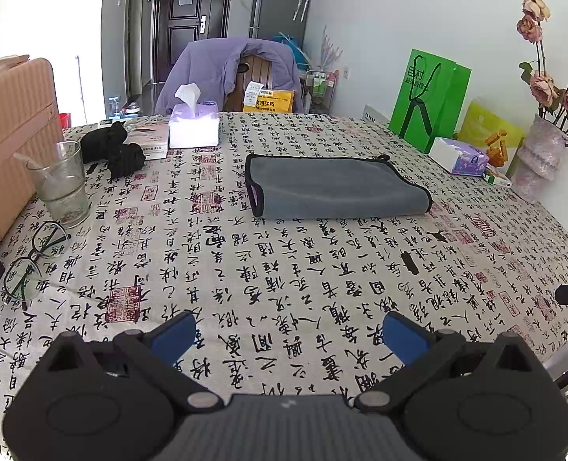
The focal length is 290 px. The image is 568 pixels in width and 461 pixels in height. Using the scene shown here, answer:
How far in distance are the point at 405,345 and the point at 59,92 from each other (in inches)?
128.12

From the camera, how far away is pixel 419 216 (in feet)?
1.54

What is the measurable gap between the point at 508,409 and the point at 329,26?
2.78 m

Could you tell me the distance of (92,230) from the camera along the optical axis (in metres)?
0.35

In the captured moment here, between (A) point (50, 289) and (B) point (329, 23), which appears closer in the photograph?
(A) point (50, 289)

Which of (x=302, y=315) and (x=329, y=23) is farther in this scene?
(x=329, y=23)

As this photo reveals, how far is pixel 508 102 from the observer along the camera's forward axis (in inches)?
27.56

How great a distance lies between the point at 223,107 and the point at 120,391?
118.9 centimetres

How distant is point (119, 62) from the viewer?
8.139ft

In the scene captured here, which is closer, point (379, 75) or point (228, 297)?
point (228, 297)

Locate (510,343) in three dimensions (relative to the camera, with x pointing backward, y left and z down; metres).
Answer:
(-0.070, -0.074, 0.036)

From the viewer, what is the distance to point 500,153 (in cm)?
71.4

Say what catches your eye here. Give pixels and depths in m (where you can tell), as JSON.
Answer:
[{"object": "glass", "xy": [61, 185]}, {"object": "calligraphy-print cloth", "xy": [291, 275], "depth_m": 0.338}, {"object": "pink case", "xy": [12, 138]}]

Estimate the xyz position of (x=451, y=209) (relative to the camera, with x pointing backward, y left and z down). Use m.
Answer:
(-0.510, -0.328, -0.044)

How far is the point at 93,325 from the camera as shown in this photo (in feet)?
0.81

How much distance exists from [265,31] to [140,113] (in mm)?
1569

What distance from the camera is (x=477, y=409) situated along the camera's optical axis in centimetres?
4.5

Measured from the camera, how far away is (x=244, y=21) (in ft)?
12.13
